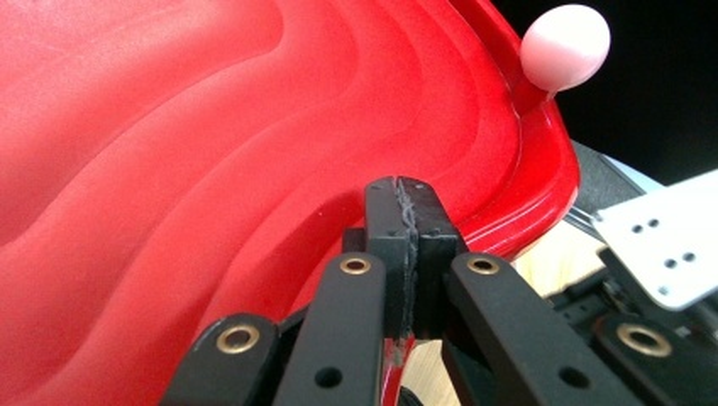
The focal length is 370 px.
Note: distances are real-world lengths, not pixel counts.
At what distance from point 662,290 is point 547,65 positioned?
4.30 inches

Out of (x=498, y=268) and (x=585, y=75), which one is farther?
(x=585, y=75)

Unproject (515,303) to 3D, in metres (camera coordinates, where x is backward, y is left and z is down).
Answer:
(-0.062, -0.027, 0.017)

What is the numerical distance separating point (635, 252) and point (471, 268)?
0.463 feet

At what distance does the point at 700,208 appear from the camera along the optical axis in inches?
6.34

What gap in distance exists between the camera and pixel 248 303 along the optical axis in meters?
0.096

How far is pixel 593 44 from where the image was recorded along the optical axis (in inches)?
5.27

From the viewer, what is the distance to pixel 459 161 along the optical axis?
14.0 cm

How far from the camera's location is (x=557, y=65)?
0.141 metres

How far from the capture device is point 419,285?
0.269 ft

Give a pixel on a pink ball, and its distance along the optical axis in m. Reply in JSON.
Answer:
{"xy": [566, 46], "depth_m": 0.136}

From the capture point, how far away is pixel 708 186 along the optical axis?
16.4 cm

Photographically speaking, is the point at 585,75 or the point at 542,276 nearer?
the point at 585,75

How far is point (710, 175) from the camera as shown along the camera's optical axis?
0.167 m

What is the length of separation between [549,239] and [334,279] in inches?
20.18

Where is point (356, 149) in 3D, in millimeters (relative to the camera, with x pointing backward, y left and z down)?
(-124, 1, -18)

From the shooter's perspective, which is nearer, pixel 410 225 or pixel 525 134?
pixel 410 225

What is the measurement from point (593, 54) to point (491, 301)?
4.75 inches
